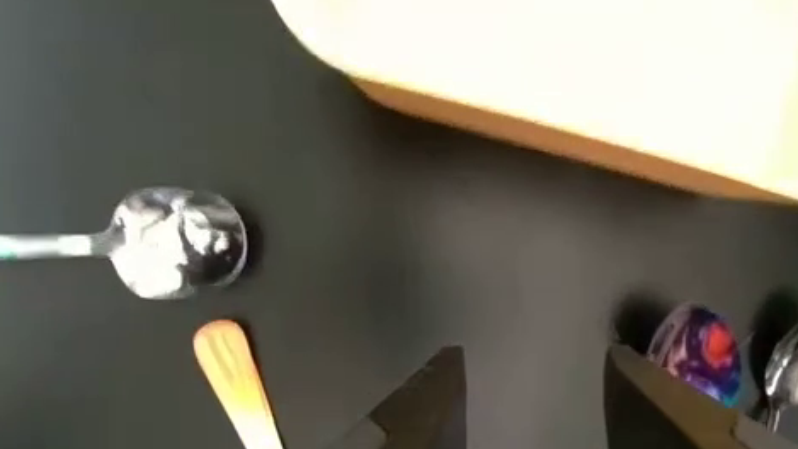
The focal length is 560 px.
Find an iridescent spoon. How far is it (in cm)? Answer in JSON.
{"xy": [696, 354], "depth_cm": 20.3}
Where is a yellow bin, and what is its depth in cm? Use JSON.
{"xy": [650, 72], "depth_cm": 21.9}
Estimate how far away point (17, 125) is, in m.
0.191
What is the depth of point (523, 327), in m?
0.225
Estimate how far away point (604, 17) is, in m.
0.215
